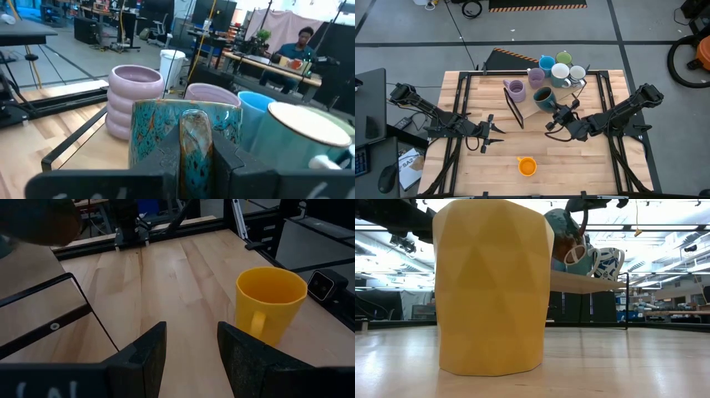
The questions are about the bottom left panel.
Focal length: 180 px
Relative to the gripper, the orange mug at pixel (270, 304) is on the right.
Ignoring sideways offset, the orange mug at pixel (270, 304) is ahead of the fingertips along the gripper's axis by 0.102 metres.
